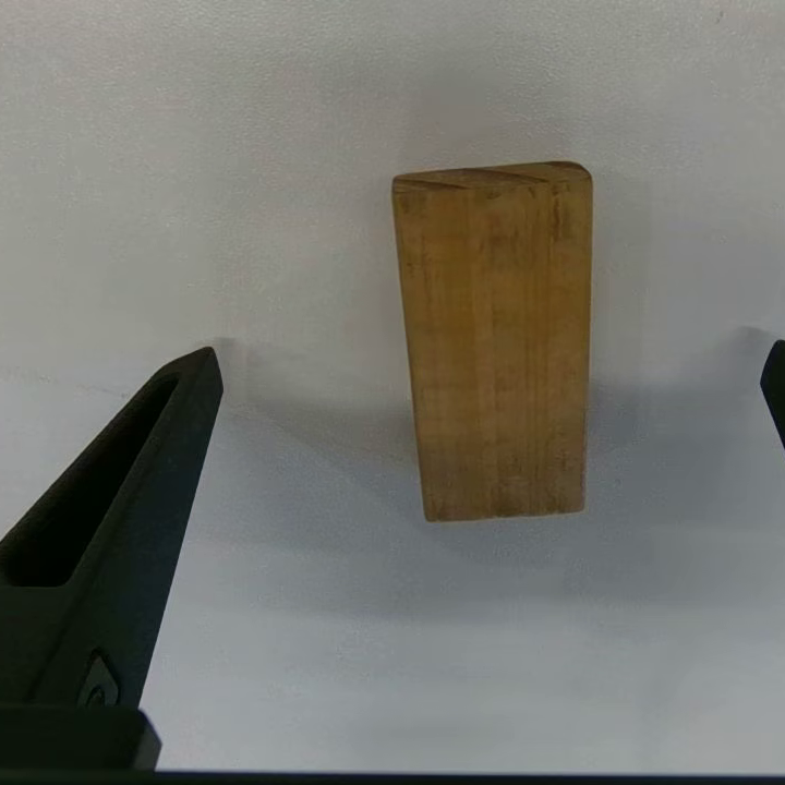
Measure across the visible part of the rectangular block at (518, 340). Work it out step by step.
Physical size ≈ 3.5 cm
Opposite edges: (407, 348), (590, 335)
Size in pixels = √((590 − 407)² + (348 − 335)²) = 183 px
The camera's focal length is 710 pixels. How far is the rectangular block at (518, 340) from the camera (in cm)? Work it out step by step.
Depth = focal length × physical size / size in pixels = 710 × 3.5 / 183 = 13.6 cm
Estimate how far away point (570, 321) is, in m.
0.135
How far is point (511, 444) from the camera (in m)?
0.146
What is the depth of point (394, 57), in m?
0.138
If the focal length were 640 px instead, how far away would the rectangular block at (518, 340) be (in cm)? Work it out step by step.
Depth = focal length × physical size / size in pixels = 640 × 3.5 / 183 = 12.2 cm
